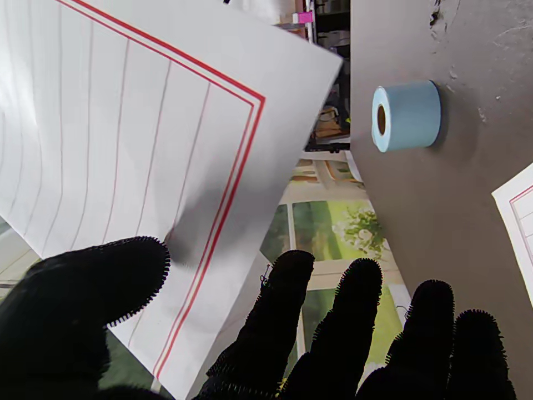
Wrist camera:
Query: The blue label roll — how wide is it in reality?
Result: The blue label roll is approximately 93 mm in width.
Query: Give me the range from the camera to the blue label roll.
Result: By my estimate, the blue label roll is 370 mm from the camera.
